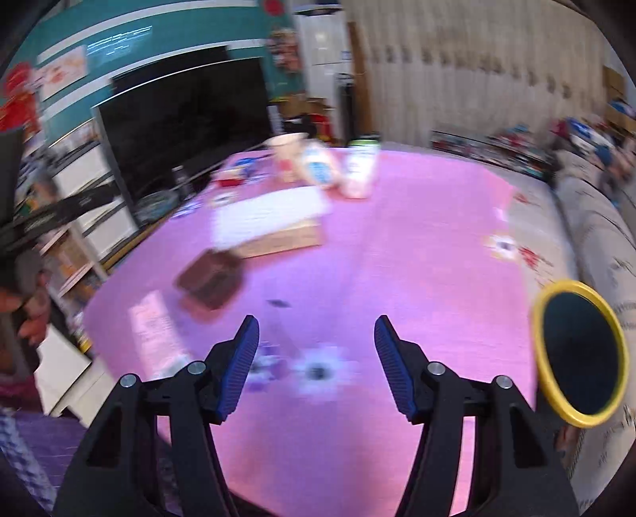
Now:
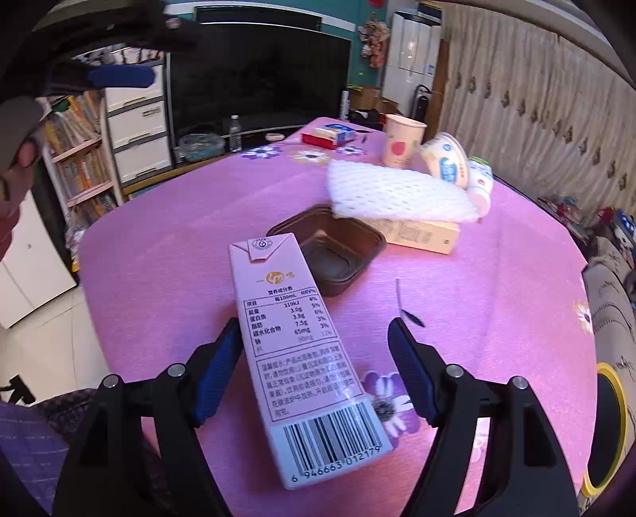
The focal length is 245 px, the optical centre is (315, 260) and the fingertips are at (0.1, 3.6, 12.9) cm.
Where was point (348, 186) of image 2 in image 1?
[223, 227]
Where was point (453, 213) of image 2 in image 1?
[303, 214]
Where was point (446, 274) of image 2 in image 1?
[314, 260]
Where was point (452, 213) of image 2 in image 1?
[302, 214]
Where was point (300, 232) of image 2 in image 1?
[200, 272]
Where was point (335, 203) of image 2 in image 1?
[216, 243]
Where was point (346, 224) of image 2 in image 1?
[227, 255]
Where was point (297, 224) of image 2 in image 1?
[193, 269]
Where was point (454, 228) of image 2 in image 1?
[306, 224]
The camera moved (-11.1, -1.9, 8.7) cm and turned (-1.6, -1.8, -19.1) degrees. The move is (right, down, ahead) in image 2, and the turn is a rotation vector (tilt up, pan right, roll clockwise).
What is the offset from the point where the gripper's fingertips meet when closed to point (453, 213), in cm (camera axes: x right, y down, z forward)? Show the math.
Same point in image 1: (303, 214)
Lens distortion: too large to triangulate
Estimated depth ≈ 19.3 cm
Right of the camera ≈ 12.4 cm
Down from the camera ≈ -4.2 cm
Offset = (right, down, depth) - fingertips = (12.4, -4.2, 19.3) - (0.1, 3.6, 12.9) = (12.3, -7.8, 6.4) cm
Between the fingers? no
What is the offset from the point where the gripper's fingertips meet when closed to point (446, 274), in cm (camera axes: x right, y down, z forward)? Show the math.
Same point in image 1: (314, 260)
Lens distortion: too large to triangulate
Estimated depth ≈ 20.0 cm
Right of the camera ≈ 11.8 cm
Down from the camera ≈ 1.2 cm
Offset = (right, down, depth) - fingertips = (11.8, 1.2, 20.0) - (0.1, 3.6, 12.9) = (11.7, -2.4, 7.1) cm
Between the fingers? no
